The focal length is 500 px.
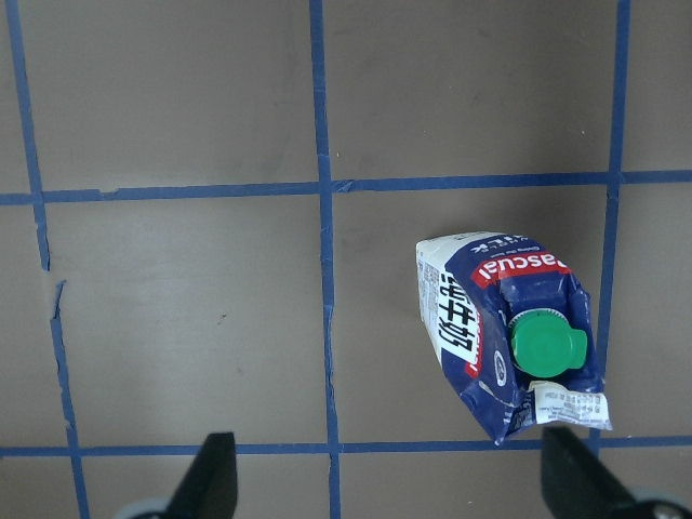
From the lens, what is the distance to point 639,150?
1.330ft

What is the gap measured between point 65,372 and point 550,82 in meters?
0.487

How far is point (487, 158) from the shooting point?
0.410 m

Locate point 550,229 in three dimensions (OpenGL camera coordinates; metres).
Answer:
(0.169, 0.025, -0.420)

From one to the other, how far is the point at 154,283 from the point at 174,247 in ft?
0.126

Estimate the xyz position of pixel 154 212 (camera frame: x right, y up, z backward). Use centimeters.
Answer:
(-16.4, 4.0, -42.6)

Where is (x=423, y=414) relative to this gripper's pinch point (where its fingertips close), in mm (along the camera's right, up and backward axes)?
(56, -83, -296)

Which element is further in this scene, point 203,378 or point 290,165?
point 203,378

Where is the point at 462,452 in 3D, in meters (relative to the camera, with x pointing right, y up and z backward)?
(0.105, -0.178, -0.463)

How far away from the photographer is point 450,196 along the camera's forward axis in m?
0.417

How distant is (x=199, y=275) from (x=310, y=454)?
0.640ft

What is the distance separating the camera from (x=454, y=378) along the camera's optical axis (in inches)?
12.11

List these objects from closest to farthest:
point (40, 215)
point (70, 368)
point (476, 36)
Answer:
1. point (476, 36)
2. point (40, 215)
3. point (70, 368)

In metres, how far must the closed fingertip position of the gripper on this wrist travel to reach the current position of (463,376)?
0.150

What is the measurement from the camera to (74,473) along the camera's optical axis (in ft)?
1.569

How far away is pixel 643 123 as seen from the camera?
401mm

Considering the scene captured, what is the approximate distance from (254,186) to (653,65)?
332mm

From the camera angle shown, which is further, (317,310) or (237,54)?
(317,310)

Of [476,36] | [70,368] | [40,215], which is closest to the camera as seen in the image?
[476,36]

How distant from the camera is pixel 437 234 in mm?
423

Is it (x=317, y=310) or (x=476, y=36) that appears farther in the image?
(x=317, y=310)

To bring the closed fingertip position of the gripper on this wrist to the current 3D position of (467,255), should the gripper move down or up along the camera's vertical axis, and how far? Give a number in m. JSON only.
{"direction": "up", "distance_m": 0.060}

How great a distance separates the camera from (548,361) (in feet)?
0.790

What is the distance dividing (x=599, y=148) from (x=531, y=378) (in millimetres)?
243

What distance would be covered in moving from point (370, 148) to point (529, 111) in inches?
5.11

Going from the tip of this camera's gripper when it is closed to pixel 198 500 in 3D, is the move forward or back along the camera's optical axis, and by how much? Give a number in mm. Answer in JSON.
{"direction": "back", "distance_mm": 49}

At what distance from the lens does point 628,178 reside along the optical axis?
410 millimetres
